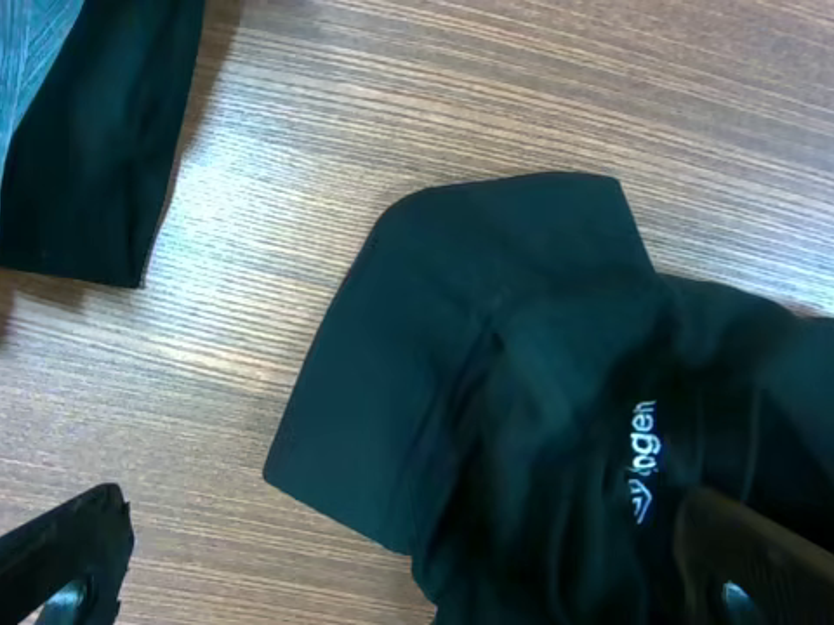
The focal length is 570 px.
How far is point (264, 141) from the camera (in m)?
0.22
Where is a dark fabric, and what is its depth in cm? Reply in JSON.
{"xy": [91, 150], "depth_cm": 19.0}
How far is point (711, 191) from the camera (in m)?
0.24
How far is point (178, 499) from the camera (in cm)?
24.2
